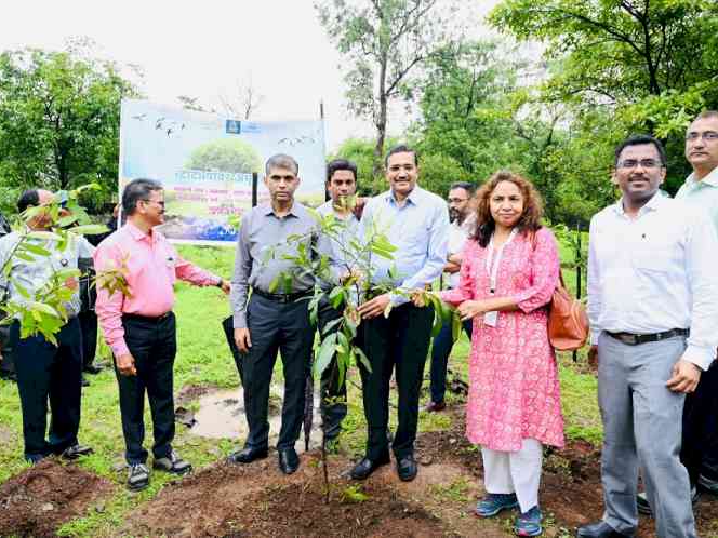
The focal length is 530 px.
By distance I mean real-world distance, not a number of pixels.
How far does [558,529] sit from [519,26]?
711cm

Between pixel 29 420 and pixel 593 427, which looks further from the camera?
pixel 593 427

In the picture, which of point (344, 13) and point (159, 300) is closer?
point (159, 300)

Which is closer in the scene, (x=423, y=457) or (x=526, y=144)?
(x=423, y=457)

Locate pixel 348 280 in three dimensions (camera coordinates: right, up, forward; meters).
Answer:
(-0.05, -0.05, 2.55)

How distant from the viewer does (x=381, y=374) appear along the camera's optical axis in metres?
3.17

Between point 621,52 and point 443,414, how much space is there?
6199 millimetres

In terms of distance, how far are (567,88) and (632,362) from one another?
23.7ft

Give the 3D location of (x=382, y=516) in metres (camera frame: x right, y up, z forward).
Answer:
(0.12, -1.28, 2.73)

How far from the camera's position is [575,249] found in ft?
14.0

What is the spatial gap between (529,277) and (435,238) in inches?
28.4

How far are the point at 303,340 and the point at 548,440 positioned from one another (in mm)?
1532

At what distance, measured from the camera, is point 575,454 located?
11.6ft

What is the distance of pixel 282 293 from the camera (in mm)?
3248

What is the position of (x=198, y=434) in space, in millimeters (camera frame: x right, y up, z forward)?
(-1218, -1260, 4034)

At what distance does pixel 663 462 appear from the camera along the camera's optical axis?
226 cm

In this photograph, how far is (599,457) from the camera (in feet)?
11.4

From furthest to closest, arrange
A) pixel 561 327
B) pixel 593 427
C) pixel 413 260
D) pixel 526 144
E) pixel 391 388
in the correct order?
1. pixel 526 144
2. pixel 391 388
3. pixel 593 427
4. pixel 413 260
5. pixel 561 327

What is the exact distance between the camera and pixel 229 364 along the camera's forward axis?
5719 millimetres

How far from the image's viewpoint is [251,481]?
320 cm

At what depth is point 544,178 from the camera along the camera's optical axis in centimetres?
1398

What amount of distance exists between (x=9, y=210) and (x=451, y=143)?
12.0 meters

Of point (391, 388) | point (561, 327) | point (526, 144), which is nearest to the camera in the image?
point (561, 327)
